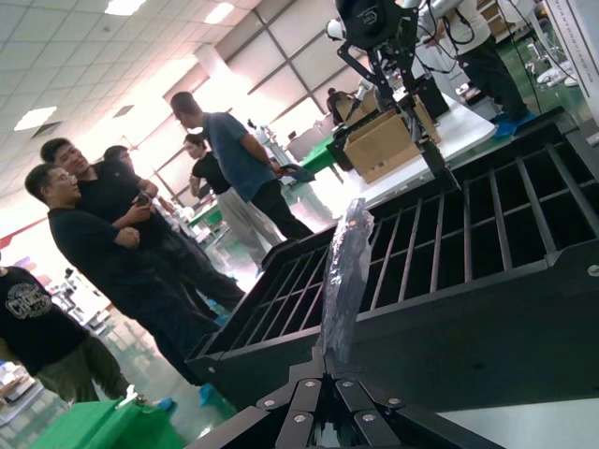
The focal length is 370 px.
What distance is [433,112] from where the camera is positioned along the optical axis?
156.3 centimetres

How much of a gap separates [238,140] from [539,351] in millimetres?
2146

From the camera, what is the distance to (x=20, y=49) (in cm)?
363.2

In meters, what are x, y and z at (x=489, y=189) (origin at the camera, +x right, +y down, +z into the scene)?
(0.280, -0.049, 0.531)

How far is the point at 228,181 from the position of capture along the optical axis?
2.411 meters

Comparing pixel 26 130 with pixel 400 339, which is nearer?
pixel 400 339

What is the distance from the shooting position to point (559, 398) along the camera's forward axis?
0.349 m

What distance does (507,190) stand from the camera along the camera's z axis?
49.4cm

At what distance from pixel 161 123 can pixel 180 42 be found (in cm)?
146.8

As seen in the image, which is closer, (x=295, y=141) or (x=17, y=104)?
(x=17, y=104)

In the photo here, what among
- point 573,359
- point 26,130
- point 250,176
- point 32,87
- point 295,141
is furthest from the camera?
point 295,141

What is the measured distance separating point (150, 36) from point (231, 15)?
149.9 centimetres

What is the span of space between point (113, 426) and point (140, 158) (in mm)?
6374

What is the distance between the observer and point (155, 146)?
656.2 cm

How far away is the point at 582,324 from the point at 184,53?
22.142 feet

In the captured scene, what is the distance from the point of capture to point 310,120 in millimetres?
6785

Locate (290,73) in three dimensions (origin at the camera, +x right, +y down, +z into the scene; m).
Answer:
(-0.126, -2.654, 6.500)

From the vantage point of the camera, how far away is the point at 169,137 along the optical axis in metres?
6.494

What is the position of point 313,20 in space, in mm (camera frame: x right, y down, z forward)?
(256, -3375, 6068)

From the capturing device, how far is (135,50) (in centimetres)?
496.9

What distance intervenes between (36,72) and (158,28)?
1.590 meters

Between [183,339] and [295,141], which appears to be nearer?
[183,339]

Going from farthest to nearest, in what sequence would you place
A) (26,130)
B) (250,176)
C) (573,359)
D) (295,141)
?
1. (295,141)
2. (26,130)
3. (250,176)
4. (573,359)
